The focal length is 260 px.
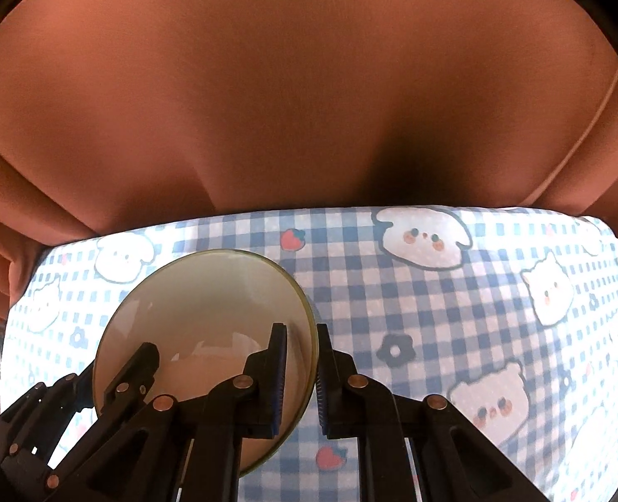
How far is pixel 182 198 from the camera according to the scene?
0.236 meters

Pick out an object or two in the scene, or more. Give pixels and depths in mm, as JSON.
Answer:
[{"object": "tablecloth", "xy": [445, 315], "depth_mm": 197}]

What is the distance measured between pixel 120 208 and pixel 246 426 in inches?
10.98

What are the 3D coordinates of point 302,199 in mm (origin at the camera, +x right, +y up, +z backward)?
(-6, 51, -249)

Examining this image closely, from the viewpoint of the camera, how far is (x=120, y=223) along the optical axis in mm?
255

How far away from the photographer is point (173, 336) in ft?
0.464

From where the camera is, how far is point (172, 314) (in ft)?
0.464

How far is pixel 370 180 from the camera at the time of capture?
0.751 feet

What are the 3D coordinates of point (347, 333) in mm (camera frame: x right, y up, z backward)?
(31, -65, -195)

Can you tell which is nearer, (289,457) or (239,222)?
(289,457)

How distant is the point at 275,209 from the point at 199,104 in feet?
0.439

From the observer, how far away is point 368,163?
21.0cm

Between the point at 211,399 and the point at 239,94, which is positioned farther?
the point at 239,94

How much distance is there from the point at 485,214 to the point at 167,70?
0.317 m

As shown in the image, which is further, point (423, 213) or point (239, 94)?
point (423, 213)

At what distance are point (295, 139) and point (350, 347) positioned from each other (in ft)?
0.550

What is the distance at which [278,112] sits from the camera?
0.160m

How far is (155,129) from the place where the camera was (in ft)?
0.519
